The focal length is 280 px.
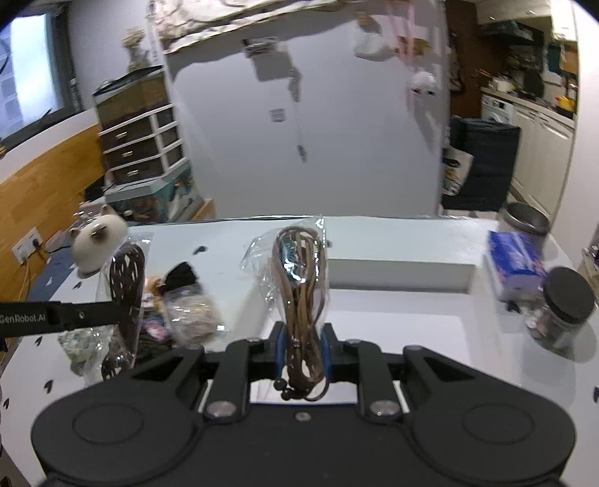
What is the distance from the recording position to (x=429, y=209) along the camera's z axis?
3.952ft

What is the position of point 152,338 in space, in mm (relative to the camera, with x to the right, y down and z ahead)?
(-217, 110, 341)

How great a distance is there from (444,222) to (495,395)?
557 millimetres

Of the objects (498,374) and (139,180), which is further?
(139,180)

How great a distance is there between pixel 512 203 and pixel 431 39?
75.6 centimetres

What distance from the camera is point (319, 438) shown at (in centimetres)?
4.7

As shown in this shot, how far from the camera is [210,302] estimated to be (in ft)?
1.371

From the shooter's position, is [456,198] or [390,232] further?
[456,198]

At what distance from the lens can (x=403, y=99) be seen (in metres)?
0.912

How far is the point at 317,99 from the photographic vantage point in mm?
982

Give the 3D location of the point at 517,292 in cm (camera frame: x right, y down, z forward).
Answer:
(33.2, 5.0, 33.9)

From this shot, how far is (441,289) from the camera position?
0.394m

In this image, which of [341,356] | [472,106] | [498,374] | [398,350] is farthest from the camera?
[472,106]

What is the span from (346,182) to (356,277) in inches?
34.05

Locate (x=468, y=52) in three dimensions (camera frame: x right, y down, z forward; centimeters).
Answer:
(180.8, -229.8, 202.4)

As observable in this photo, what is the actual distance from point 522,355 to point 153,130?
131.0 centimetres

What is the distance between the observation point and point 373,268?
40.5 centimetres

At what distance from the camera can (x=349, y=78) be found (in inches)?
35.53

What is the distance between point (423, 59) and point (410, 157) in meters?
0.432

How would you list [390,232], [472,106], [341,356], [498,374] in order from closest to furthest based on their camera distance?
[341,356] → [498,374] → [390,232] → [472,106]

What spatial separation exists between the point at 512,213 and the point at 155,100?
1.312 meters

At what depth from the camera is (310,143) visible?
1111mm

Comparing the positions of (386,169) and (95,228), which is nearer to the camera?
(95,228)
